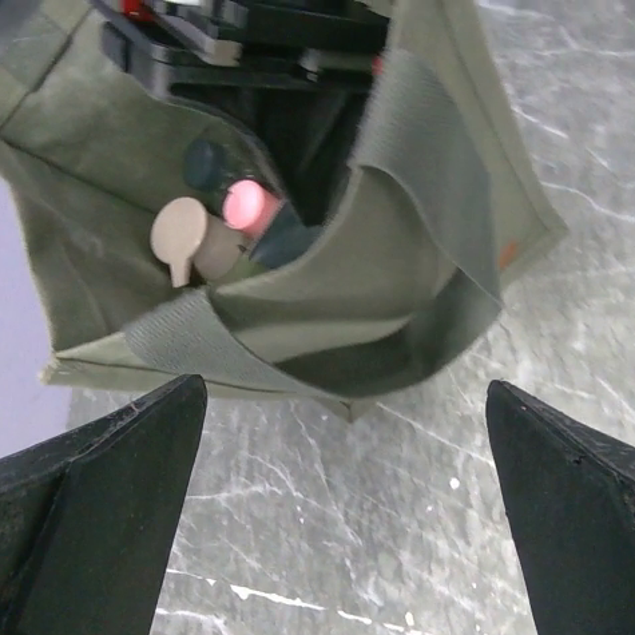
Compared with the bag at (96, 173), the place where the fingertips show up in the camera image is lower.
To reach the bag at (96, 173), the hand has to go left.
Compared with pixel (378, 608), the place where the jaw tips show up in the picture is higher.
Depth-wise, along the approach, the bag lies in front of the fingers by 23.6 cm.
